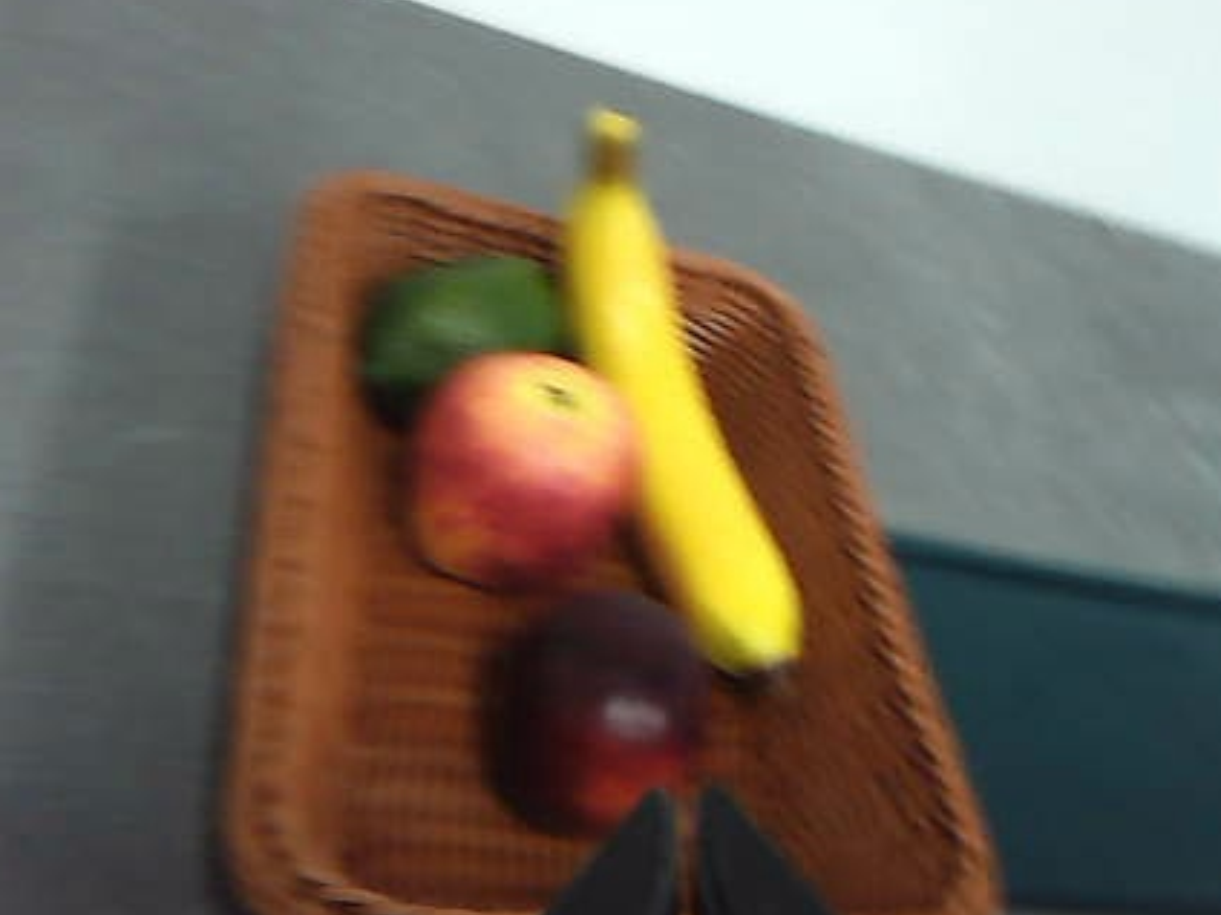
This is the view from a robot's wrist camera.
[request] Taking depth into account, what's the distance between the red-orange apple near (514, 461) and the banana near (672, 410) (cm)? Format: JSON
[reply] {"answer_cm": 8.4}
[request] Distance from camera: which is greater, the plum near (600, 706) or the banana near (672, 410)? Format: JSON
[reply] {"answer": "banana"}
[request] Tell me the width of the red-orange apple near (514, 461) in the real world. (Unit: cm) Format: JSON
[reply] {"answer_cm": 6.7}
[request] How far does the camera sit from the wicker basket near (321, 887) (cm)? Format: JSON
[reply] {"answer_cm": 27.1}
